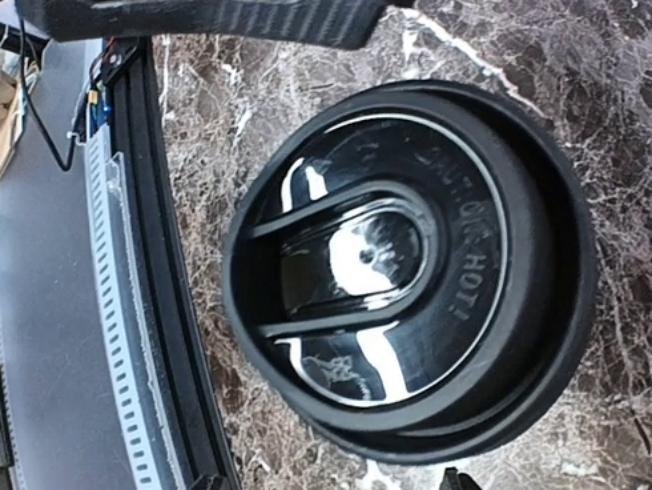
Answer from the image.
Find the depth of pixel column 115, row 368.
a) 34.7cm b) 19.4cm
a
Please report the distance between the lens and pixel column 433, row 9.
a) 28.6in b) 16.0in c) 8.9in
c
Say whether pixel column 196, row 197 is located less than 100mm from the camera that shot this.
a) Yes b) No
b
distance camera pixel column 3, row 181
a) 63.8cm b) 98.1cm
a
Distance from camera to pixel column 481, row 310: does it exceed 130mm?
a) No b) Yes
a
